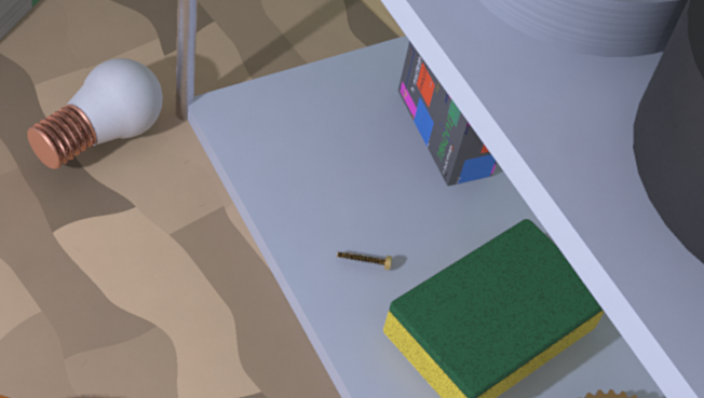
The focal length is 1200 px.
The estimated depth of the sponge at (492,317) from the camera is 57 cm.
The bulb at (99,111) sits 62 cm from the camera.
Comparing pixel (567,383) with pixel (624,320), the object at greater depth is pixel (567,383).
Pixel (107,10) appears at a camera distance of 71 cm.
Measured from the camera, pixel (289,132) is 66 cm away.
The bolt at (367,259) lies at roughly 61 cm from the camera.
